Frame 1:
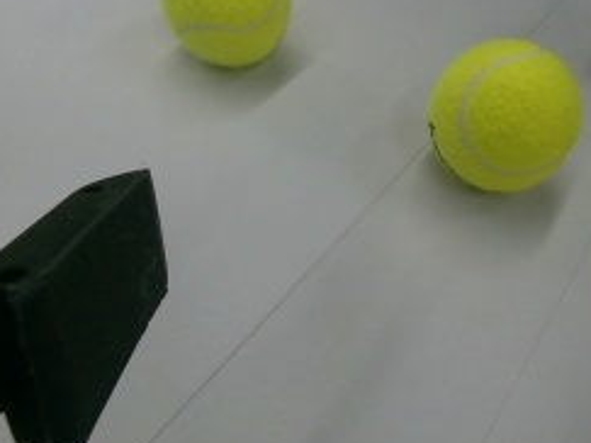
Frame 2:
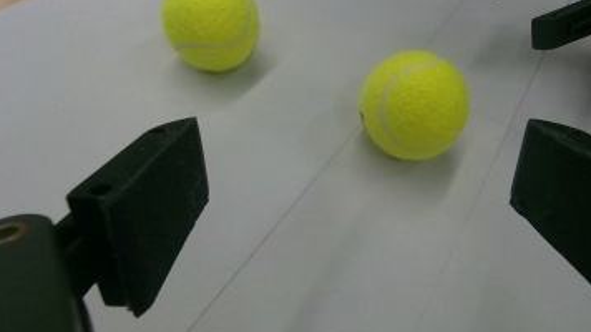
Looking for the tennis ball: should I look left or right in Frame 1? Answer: Right
